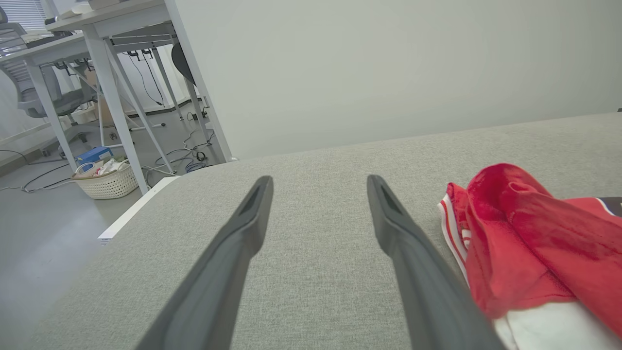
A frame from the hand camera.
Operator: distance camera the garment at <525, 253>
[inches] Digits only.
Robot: 7.0
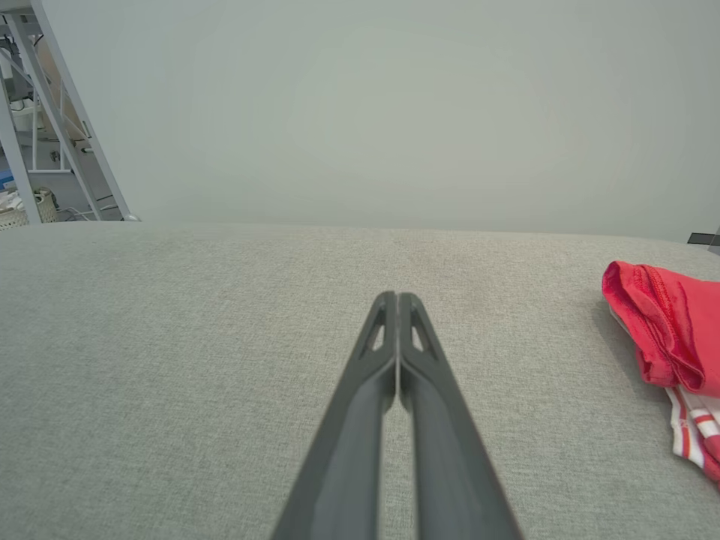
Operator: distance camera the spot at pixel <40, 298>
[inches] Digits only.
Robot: 15.3
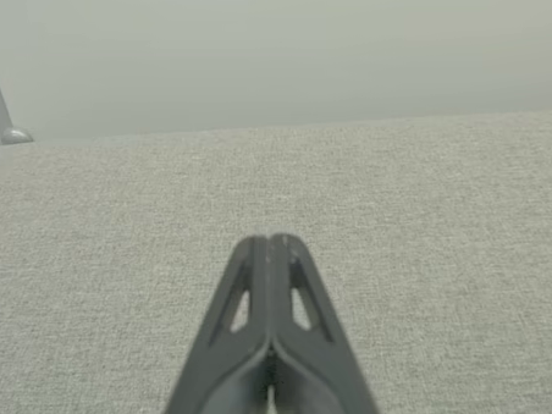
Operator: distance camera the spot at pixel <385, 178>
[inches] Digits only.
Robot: 15.4
